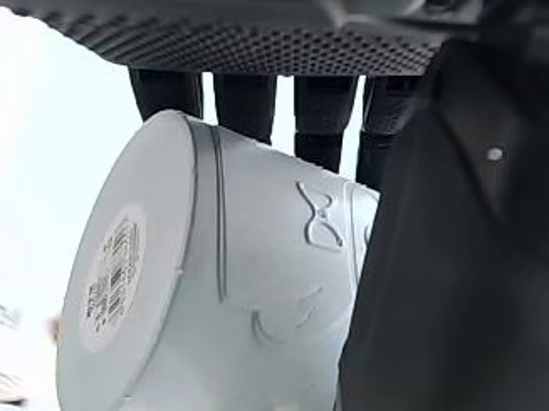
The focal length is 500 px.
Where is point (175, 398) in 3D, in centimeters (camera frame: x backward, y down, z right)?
(-8.5, 3.3, -1.7)

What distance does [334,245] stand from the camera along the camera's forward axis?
0.318 ft

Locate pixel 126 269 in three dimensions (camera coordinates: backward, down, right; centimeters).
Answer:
(-9.8, 1.2, -2.9)

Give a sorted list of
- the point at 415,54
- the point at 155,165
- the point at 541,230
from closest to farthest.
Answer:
the point at 541,230, the point at 415,54, the point at 155,165

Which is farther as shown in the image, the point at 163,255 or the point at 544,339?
the point at 163,255

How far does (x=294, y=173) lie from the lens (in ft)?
0.329

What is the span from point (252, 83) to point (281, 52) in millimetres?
43

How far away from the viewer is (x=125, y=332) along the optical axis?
9.0 cm

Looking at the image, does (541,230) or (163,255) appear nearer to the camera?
(541,230)

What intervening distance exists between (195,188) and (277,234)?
17 millimetres

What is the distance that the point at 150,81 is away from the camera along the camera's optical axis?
12.9 centimetres

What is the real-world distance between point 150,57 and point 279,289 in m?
0.046

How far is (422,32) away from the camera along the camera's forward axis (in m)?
0.060

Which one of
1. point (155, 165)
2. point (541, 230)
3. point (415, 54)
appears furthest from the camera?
point (155, 165)

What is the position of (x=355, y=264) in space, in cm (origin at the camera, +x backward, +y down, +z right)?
(-9.6, 1.1, 1.6)

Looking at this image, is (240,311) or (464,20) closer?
(464,20)

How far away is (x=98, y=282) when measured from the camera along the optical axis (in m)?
0.109

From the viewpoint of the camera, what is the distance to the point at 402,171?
0.179 ft

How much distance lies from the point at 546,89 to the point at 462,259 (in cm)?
1.7

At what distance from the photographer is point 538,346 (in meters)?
0.047

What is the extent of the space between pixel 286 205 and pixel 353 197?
0.060 ft

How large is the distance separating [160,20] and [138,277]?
0.047m

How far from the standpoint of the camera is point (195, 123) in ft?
0.321
